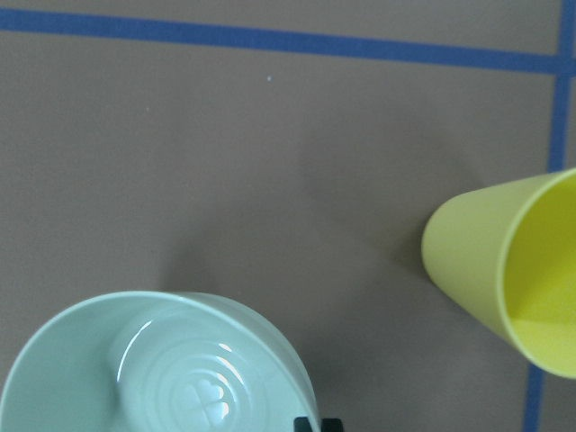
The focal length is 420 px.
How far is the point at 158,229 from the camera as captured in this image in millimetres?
208

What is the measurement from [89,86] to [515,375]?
274 millimetres

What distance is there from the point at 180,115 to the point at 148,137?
19 millimetres

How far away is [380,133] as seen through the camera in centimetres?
21.8

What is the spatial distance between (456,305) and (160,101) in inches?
7.42

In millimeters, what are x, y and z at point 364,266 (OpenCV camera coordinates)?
(40, 26, 222)

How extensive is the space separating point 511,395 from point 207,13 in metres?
0.263

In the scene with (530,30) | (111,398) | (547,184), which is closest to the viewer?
(547,184)

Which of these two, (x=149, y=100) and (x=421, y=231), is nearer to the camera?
(x=149, y=100)

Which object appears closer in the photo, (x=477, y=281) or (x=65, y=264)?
(x=477, y=281)

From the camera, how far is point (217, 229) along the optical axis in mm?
211

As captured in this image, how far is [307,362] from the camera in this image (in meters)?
0.221

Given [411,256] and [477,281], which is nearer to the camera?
[477,281]

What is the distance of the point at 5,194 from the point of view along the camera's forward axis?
0.198 meters

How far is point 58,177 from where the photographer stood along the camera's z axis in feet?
0.657

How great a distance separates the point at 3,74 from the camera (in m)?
0.194

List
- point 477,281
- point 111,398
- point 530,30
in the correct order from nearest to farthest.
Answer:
1. point 477,281
2. point 111,398
3. point 530,30

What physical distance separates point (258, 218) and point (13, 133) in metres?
0.122

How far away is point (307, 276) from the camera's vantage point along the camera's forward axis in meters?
0.218

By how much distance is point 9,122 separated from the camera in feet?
0.642

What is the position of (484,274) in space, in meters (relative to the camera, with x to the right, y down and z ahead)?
(0.075, 0.021, 0.160)

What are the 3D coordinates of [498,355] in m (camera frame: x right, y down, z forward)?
(0.118, 0.077, 0.236)

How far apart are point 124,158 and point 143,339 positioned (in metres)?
0.088
